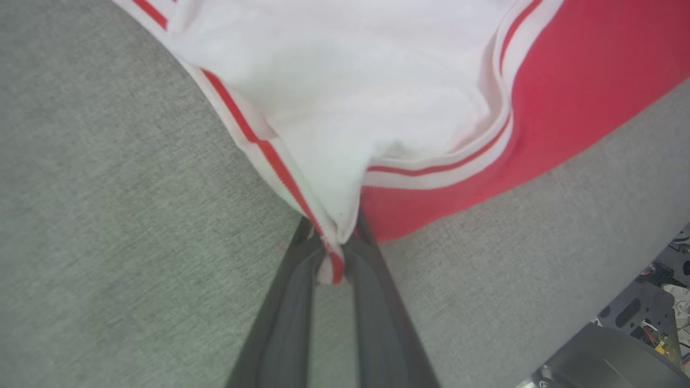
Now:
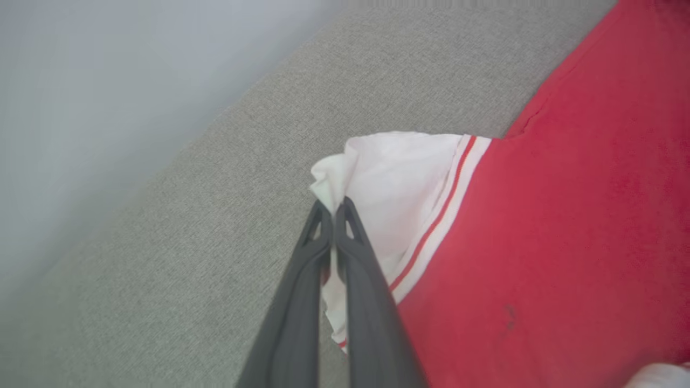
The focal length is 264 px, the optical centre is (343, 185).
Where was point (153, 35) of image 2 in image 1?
out of view
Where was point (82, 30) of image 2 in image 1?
out of view
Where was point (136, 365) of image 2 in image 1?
out of view
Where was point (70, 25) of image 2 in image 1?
out of view
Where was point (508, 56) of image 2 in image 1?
out of view
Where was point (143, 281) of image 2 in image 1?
out of view
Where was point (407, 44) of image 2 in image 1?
out of view
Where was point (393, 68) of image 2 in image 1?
out of view
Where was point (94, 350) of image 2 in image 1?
out of view
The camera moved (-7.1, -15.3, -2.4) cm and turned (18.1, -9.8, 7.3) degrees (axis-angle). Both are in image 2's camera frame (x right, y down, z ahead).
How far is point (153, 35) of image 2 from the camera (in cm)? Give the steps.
In image 1: out of view, so can't triangulate
Depth ≈ 26.5 cm
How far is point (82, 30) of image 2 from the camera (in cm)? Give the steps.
In image 1: out of view, so can't triangulate
Depth ≈ 23.1 cm
